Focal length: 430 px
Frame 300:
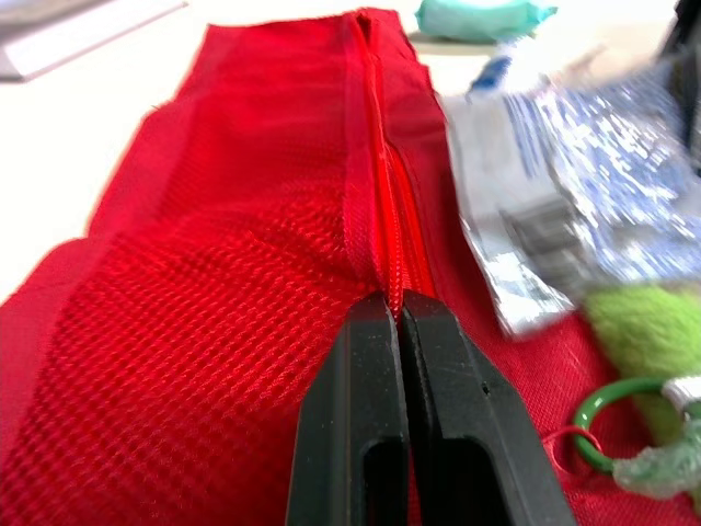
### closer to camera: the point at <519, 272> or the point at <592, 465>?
point at <592, 465>

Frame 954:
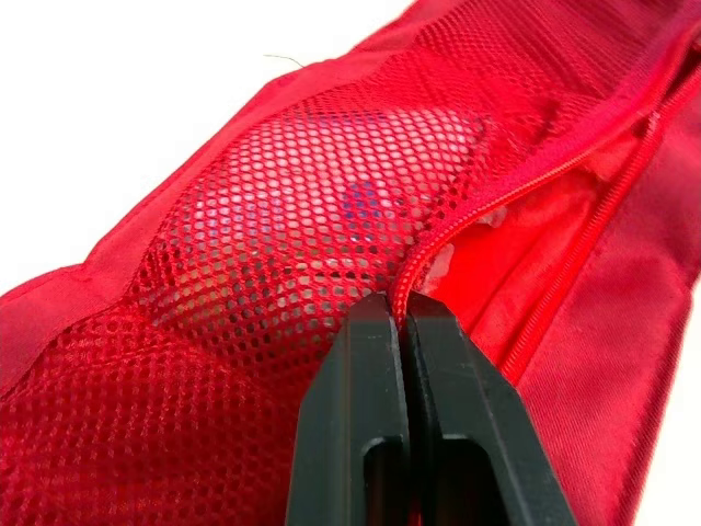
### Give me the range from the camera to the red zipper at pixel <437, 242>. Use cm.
10.4

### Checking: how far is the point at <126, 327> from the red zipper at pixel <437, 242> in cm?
7.9

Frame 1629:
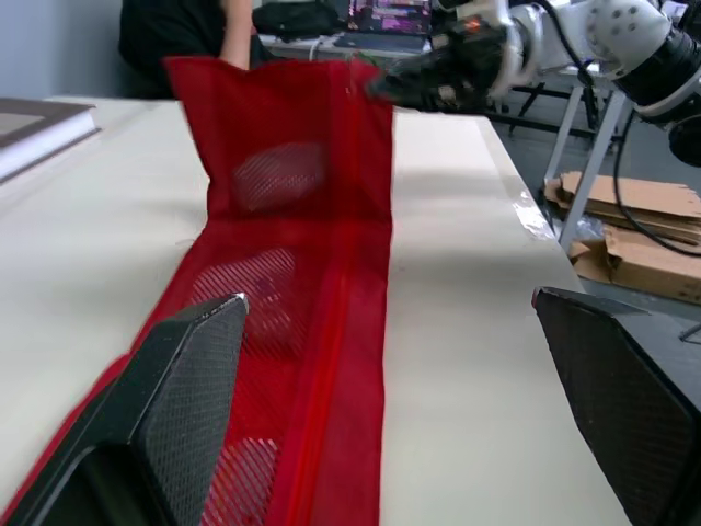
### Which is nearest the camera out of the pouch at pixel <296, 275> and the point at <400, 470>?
point at <400, 470>

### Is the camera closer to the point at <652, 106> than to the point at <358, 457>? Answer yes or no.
no

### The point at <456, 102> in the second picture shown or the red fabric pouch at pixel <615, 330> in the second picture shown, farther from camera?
point at <456, 102> in the second picture shown

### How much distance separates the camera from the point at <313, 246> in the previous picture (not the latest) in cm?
10.6

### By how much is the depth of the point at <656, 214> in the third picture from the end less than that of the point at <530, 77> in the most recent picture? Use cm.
23.3

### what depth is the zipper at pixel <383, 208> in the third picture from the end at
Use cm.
11.2

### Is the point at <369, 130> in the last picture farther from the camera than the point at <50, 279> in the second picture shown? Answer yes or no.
yes

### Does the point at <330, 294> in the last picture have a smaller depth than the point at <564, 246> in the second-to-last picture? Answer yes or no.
no

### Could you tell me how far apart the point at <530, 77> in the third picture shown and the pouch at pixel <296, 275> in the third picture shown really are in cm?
25.1

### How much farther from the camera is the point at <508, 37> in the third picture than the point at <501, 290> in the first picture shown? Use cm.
20.8

